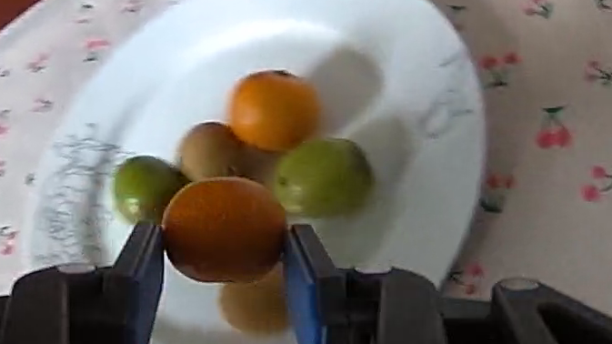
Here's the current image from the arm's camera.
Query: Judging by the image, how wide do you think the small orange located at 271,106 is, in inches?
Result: Something like 1.3 in.
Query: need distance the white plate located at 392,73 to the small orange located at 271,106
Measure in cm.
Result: The distance is about 5.0 cm.
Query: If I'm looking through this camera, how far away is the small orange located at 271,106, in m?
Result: Roughly 0.248 m.
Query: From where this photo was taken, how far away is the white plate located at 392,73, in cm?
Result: Maybe 25.6 cm.
